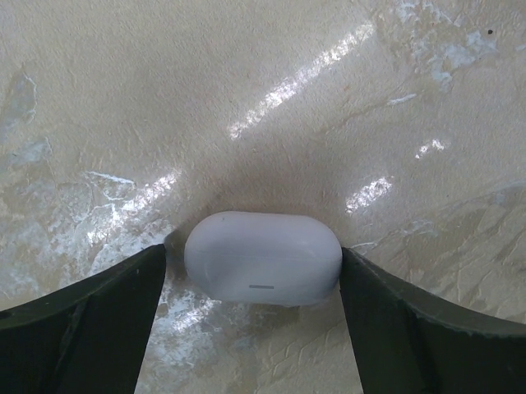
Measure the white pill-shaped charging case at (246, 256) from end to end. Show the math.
Real size ≈ 6.5 cm
Edge pixels: (184, 252), (340, 264)
Size in the image = √((340 − 184)² + (264 − 252)²) = 156 px
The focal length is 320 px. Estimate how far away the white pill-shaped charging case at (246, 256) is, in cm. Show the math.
Distance = focal length × real size ÷ size in the image = 320 × 6.5 ÷ 156 = 13.3 cm
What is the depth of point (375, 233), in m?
0.150
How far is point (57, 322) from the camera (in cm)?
7.0
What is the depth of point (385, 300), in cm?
8.7
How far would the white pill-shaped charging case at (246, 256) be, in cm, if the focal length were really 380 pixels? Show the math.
Distance = focal length × real size ÷ size in the image = 380 × 6.5 ÷ 156 = 15.8 cm
